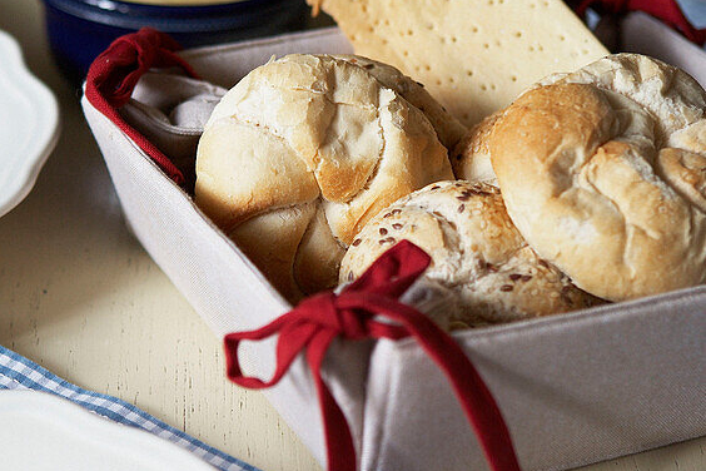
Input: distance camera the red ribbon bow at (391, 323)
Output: roughly 575 mm
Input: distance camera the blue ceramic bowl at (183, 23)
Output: roughly 807 mm
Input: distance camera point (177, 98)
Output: roughly 727 mm
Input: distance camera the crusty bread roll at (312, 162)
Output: roughly 651 mm
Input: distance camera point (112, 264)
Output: roughly 763 mm
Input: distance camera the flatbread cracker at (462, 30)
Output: roughly 753 mm
